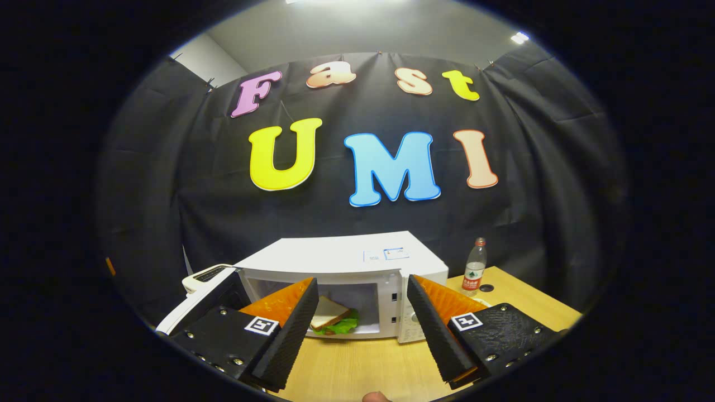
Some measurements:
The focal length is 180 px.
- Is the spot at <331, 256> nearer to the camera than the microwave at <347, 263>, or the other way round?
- The microwave at <347, 263>.
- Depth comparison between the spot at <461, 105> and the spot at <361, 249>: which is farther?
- That would be the spot at <461, 105>.
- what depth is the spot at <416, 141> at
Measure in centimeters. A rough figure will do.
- About 63 cm from the camera.
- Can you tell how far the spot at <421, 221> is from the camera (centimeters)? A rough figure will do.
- 62 cm, roughly.
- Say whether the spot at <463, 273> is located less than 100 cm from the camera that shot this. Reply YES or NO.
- YES
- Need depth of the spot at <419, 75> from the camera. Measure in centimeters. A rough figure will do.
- Its depth is about 64 cm.
